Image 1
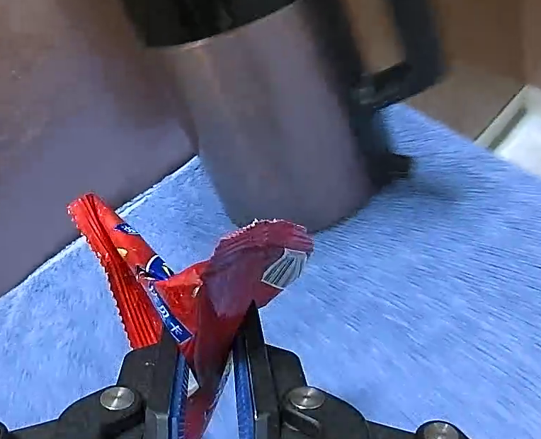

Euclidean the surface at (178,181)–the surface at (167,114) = 7.1 centimetres
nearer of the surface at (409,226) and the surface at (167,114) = The surface at (409,226)
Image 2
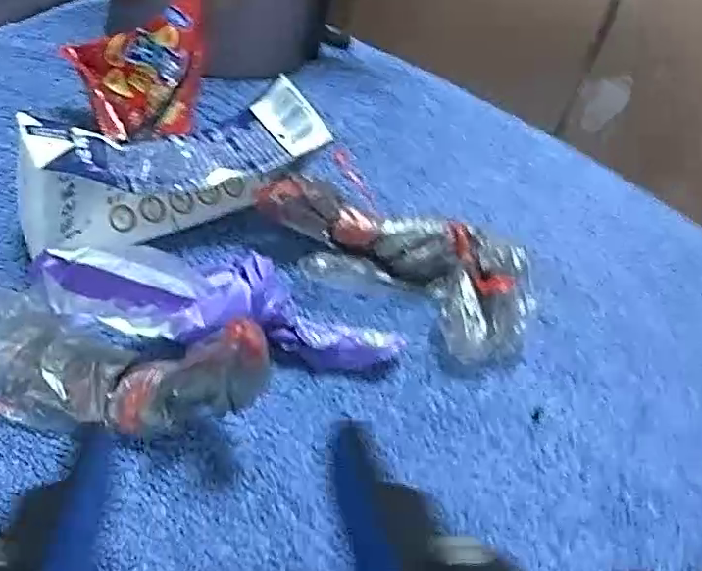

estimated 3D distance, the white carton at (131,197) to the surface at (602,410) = 21.1 centimetres
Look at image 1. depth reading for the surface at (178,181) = 41.3 centimetres
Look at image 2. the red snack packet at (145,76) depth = 25.7 centimetres
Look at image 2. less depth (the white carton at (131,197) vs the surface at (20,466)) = The surface at (20,466)
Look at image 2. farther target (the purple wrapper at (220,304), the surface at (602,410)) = The surface at (602,410)
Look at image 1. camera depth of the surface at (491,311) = 22.8 centimetres
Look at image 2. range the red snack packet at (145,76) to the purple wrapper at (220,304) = 14.3 centimetres
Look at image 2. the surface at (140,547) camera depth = 14.7 centimetres
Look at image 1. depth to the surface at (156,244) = 36.6 centimetres
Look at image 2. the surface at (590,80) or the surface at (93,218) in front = The surface at (93,218)
